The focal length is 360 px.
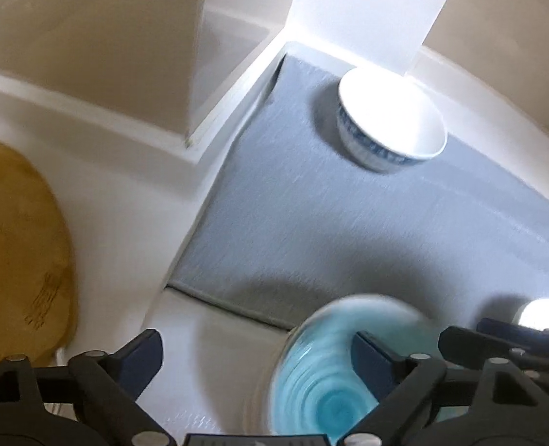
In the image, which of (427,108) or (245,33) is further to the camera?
(427,108)

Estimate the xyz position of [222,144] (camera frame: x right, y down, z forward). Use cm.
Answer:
(-4.2, -6.5, 29.1)

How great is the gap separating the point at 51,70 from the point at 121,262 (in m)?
0.166

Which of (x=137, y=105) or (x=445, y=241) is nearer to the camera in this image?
(x=137, y=105)

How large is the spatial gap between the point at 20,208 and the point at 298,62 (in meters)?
0.321

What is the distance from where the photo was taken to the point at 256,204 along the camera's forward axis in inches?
11.61

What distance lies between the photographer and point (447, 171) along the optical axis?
0.387 metres

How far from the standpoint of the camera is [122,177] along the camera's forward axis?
0.280 m

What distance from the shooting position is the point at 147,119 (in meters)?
0.243

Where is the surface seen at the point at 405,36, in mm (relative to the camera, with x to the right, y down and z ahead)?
(143, -203, 337)

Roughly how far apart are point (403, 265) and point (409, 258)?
0.012 metres

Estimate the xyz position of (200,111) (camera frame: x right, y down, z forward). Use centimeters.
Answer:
(-5.2, -8.1, 24.8)

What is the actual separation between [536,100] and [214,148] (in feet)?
1.671

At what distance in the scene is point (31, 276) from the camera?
0.207 m

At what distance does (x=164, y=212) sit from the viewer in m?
0.277

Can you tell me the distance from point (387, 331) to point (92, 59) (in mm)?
257

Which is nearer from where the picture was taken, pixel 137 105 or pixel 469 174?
pixel 137 105

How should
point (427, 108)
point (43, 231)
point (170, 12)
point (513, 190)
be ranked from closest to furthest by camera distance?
point (170, 12), point (43, 231), point (427, 108), point (513, 190)

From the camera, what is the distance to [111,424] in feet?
0.198

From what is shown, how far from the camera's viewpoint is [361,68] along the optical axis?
34.1 cm

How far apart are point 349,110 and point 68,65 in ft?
0.768

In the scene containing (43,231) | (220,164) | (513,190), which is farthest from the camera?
(513,190)

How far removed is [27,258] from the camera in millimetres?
212
